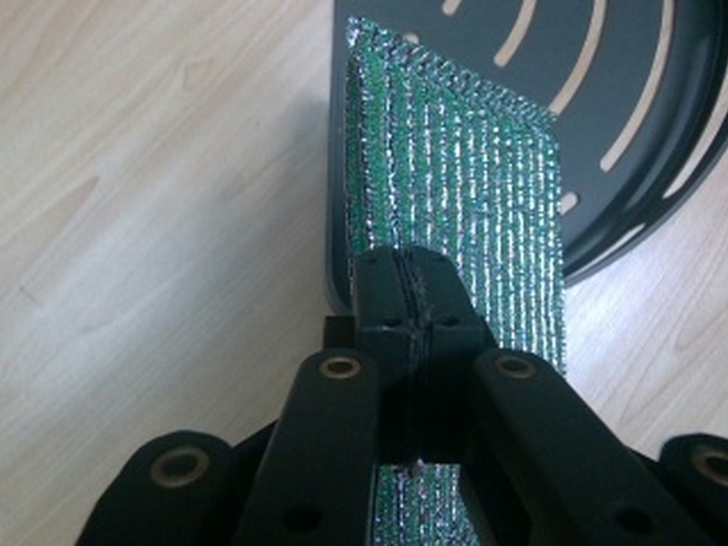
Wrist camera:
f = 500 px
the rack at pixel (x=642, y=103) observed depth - 0.275m.
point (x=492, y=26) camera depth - 0.272m.
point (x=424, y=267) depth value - 0.107m.
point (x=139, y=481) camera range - 0.055m.
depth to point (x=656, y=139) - 0.271m.
